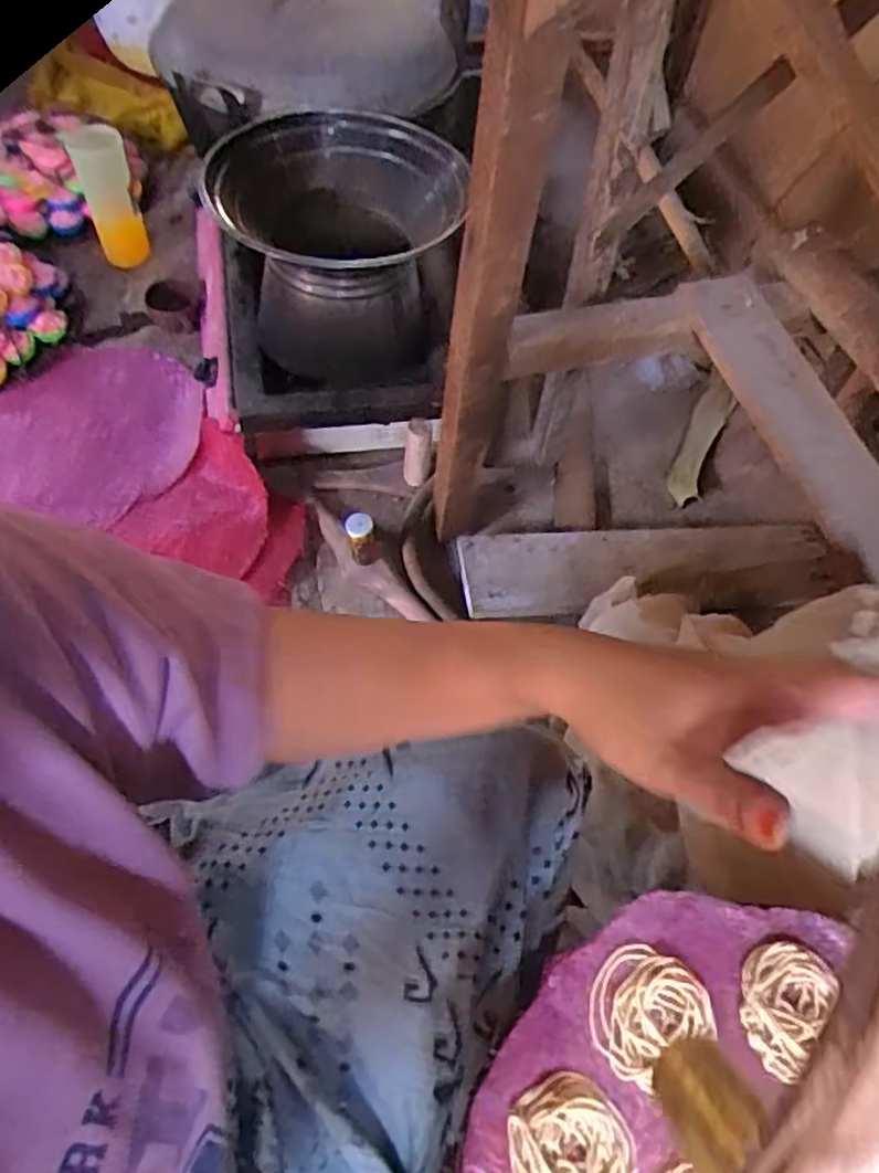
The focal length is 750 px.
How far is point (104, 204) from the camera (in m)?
1.22
